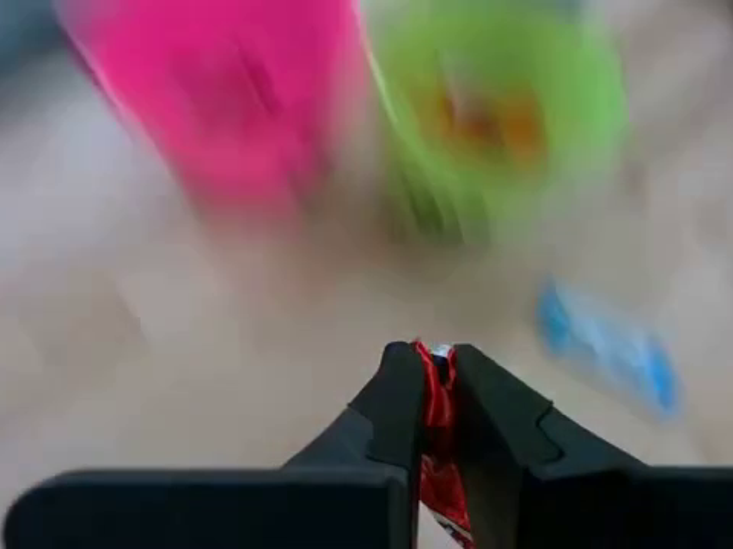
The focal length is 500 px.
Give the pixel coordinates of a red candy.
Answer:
(432, 443)

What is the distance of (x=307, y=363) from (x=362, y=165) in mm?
153

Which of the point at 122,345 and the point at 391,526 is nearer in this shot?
the point at 391,526

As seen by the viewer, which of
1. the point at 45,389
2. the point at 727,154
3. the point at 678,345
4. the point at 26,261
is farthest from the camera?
the point at 727,154

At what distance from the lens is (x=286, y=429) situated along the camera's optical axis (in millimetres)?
295

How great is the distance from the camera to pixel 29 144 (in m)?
0.346

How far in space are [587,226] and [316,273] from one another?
0.209 m

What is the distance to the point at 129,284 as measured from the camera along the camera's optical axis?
12.47 inches

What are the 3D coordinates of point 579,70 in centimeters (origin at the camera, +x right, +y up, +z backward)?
(13.3, 12.7, -30.1)

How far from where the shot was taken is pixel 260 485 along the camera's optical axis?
35mm

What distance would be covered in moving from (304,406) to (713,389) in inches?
11.17

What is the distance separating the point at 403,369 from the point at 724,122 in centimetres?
49.5

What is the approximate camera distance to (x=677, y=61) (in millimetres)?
456

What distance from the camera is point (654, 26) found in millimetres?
470

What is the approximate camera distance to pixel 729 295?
365 millimetres

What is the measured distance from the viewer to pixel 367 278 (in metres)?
0.336

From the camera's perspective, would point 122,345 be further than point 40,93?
No

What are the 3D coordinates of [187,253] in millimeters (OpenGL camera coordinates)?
(-117, 13, -329)
